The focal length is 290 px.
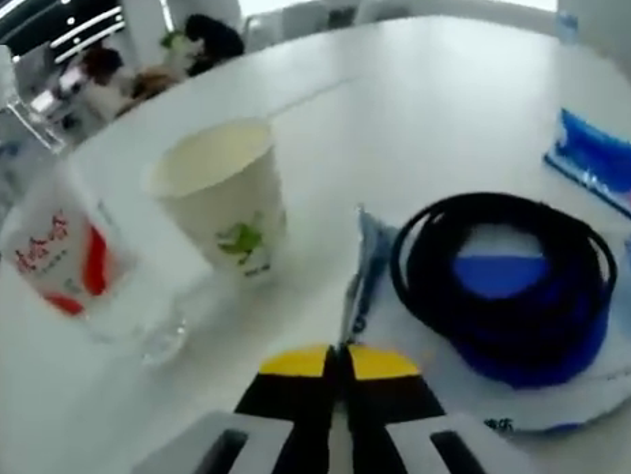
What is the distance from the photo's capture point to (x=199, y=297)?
0.17 m

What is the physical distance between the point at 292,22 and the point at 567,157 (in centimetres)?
243.3

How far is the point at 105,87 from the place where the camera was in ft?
4.51

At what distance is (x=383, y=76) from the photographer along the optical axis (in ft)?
1.31

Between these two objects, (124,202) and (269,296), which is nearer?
(269,296)

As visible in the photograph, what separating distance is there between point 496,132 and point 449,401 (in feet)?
0.85

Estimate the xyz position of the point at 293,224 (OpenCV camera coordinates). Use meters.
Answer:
(-0.015, -0.009, 0.198)

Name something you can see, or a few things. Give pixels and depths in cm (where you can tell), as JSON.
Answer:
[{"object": "blue disc", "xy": [504, 290], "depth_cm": 11.8}, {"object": "coiled black cable", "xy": [413, 260]}, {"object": "paper cup", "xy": [222, 196], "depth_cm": 11.2}, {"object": "red label", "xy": [59, 251]}, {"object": "white table", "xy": [434, 81], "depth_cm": 36.3}, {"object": "blue tissue pack", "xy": [604, 155]}]

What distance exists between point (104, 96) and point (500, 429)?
2.24 meters

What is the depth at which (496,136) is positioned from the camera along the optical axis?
0.765 feet

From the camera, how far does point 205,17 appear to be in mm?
1778

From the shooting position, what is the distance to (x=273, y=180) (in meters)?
0.13

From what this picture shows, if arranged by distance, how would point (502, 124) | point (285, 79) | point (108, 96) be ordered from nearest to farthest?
point (502, 124) < point (285, 79) < point (108, 96)

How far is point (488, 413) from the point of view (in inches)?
3.52

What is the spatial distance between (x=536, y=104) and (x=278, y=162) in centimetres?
35.4

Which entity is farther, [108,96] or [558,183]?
[108,96]

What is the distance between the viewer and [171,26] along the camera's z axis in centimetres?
423.6

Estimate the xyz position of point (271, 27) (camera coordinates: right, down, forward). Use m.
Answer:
(-0.411, -1.782, 1.996)
